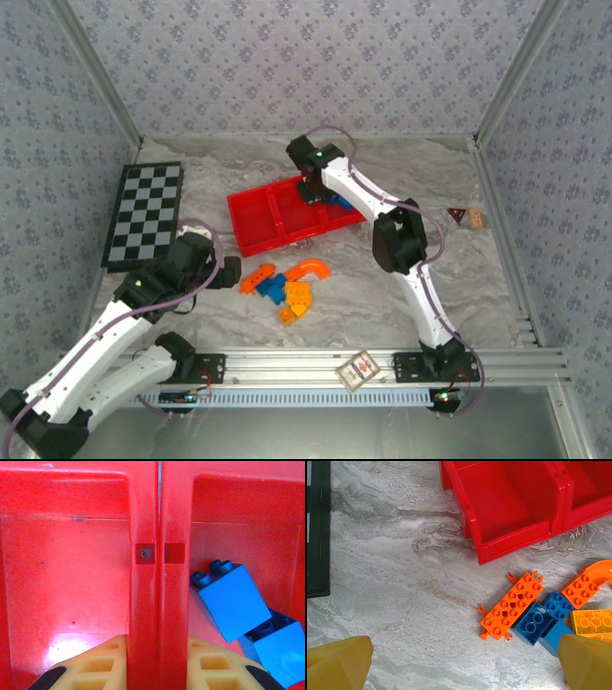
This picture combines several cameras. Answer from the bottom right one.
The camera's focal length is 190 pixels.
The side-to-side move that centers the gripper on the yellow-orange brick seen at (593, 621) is 173 mm to the right.
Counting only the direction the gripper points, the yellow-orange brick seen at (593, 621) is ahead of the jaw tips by 130 mm.
